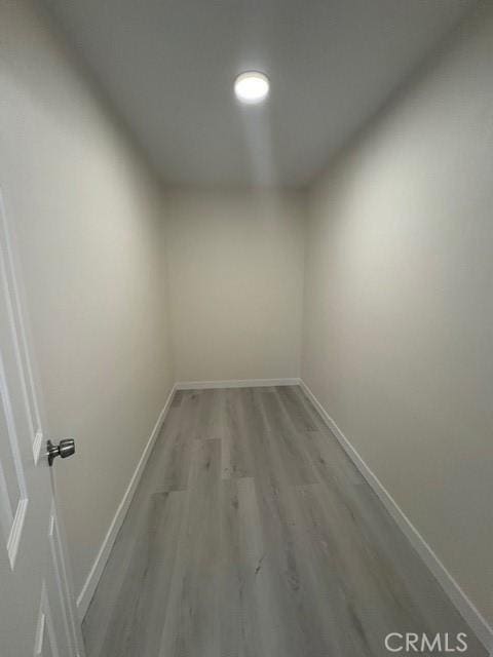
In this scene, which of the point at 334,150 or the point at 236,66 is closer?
the point at 236,66

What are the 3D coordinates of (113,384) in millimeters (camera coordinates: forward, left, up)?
(1571, 758, -319)

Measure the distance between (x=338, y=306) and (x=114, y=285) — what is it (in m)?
1.75

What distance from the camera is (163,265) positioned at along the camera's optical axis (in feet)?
9.75

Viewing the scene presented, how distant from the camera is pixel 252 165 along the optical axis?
2555mm

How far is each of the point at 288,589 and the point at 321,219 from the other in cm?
277

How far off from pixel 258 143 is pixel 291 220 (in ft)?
3.93

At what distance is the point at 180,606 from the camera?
3.92 feet

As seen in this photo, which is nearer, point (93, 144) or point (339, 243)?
point (93, 144)

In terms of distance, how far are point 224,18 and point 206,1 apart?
9 cm

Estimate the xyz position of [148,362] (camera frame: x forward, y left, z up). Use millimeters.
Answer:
(2305, 820, -288)

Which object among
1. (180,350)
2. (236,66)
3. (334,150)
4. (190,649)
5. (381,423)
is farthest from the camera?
(180,350)

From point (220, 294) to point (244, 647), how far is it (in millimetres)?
2795

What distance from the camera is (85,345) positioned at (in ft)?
4.16

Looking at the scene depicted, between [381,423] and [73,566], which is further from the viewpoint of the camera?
[381,423]

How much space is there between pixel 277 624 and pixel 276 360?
2.58m

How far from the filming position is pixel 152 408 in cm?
242

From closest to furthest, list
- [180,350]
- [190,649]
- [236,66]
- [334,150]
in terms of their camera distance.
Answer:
[190,649], [236,66], [334,150], [180,350]

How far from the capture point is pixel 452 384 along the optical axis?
1.22m

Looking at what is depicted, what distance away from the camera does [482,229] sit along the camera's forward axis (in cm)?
107

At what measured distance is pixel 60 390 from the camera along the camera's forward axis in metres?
1.05

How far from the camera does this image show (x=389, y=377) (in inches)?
65.7

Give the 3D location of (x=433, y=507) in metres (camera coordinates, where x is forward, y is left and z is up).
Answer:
(1.33, -0.91, -0.87)
